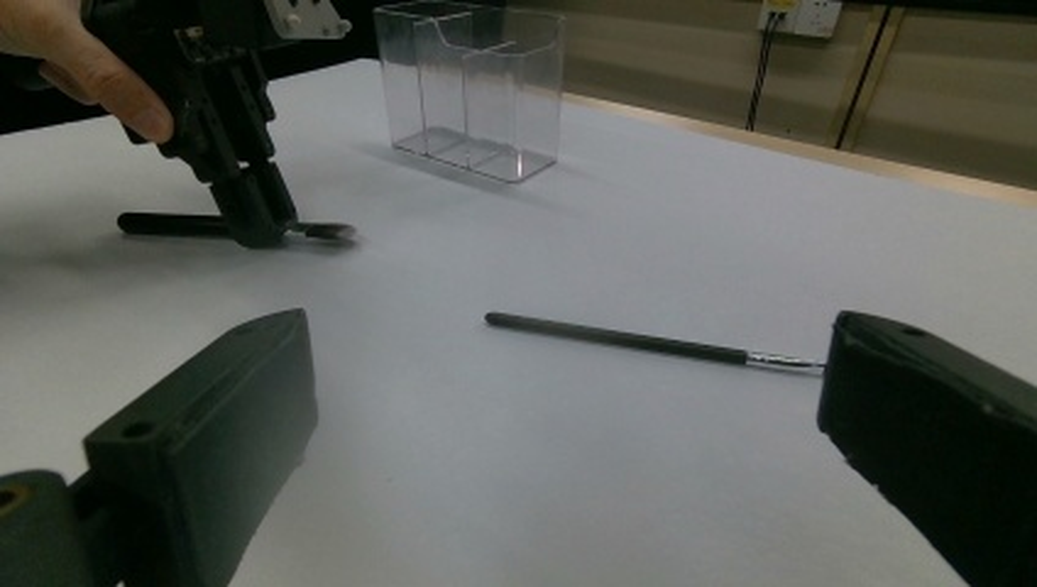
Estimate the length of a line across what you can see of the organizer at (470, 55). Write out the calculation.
True span ≈ 13.0 cm
Opposite edges: (385, 86), (559, 96)
Span in pixels = √((559 − 385)² + (96 − 86)²) = 174 px
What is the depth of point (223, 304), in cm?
25.9
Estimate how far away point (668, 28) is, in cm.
144.4
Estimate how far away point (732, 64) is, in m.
1.395
